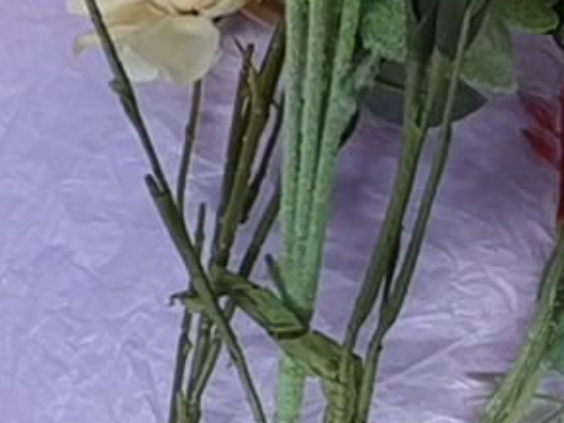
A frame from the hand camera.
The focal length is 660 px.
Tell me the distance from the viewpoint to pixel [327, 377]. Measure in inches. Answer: 6.2 inches
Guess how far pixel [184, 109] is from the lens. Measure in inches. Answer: 7.8 inches
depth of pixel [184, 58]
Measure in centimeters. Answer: 16.7 centimeters
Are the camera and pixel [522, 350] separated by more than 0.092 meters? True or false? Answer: true
